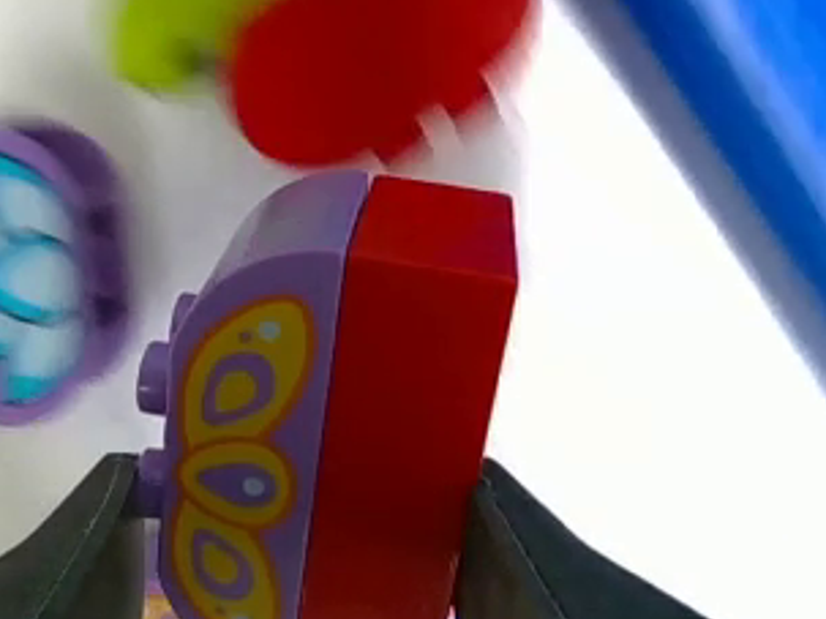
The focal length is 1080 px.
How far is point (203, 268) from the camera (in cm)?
24.7
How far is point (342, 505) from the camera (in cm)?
12.9
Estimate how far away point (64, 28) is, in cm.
23.9
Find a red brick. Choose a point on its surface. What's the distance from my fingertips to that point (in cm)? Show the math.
Where the fingertips would meet: at (302, 480), depth: about 14.9 cm
Red brick: at (331, 421), depth: about 12.4 cm
Ahead = object depth - fingertip depth = 12.4 - 14.9 = -2.5 cm
Right of the fingertips: about 0.4 cm
Down from the fingertips: about -1.0 cm
Straight-line distance = sqrt(ahead^2 + right^2 + down^2) = sqrt((-2.5)^2 + 0.4^2 + (-1.0)^2) = 2.7 cm
